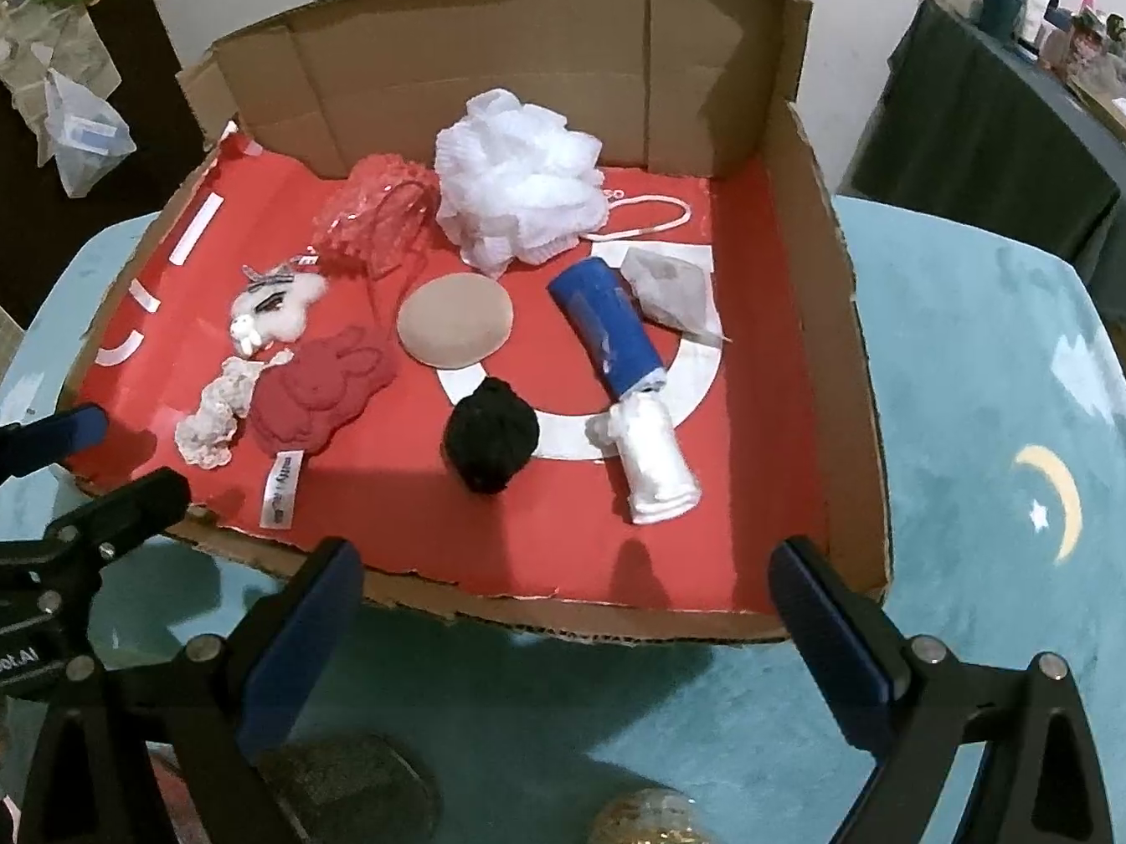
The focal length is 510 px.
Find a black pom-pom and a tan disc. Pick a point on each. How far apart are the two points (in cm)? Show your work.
Black pom-pom: pixel (490, 437), depth ≈ 18.4 cm
Tan disc: pixel (453, 320), depth ≈ 23.4 cm
Gap across the image ≈ 5.6 cm
Depth gap = 23.4 − 18.4 = 5.0 cm
Total distance = √(gap across the image² + depth gap²) = √(5.6² + 5.0²) = 7.5 cm
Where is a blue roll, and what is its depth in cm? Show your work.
Location: (588, 290)
Opposite edges: (586, 345), (637, 313)
Span in the image = √((637 − 586)² + (345 − 313)²) = 60 px
Physical span ≈ 2.7 cm
Distance from the camera = focal length × physical span / span in the image = 510 × 2.7 / 60 = 22.9 cm
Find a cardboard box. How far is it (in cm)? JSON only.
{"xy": [676, 63], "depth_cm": 22.7}
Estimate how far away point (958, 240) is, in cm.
26.9
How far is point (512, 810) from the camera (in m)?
0.140
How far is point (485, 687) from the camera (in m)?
0.166
